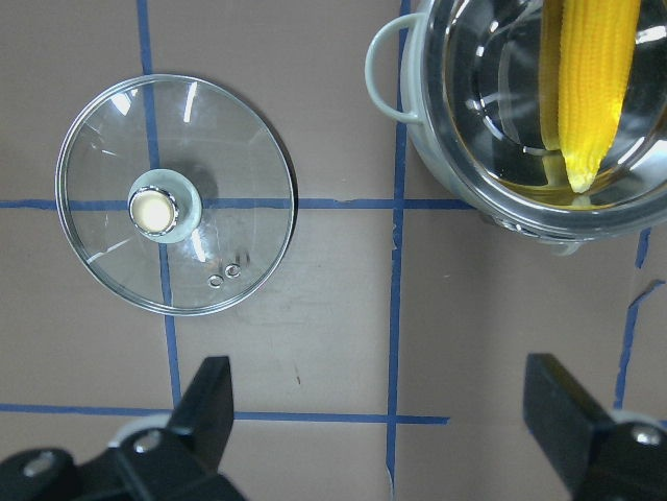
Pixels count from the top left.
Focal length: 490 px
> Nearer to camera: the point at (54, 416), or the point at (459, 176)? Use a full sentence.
Comparing how far the point at (54, 416) and the point at (459, 176) are from the camera, the nearer is the point at (459, 176).
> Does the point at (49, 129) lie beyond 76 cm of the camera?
no
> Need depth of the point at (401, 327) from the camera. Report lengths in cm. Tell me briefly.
The point at (401, 327) is at a depth of 50.4 cm.
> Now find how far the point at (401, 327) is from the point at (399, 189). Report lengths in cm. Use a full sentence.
distance from the point at (399, 189) to the point at (401, 327) is roughly 14.2 cm
